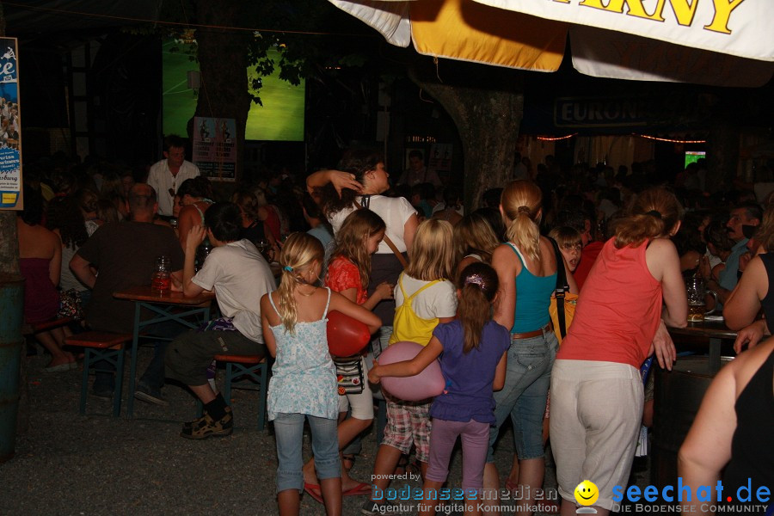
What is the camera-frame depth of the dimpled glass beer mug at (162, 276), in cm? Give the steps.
Edge pixels: (163, 255), (161, 293)
Actual size across the view ≈ 30.9 cm
Size in the image = √((163 − 161)² + (293 − 255)²) = 38 px
Focal length ≈ 780 px
Distance = focal length × actual size ÷ size in the image = 780 × 30.9 ÷ 38 = 634.3 cm
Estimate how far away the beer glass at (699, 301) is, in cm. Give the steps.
Edge pixels: (697, 276), (700, 321)
Actual size across the view ≈ 29.4 cm
Size in the image = √((700 − 697)² + (321 − 276)²) = 45 px
Distance = focal length × actual size ÷ size in the image = 780 × 29.4 ÷ 45 = 509.6 cm
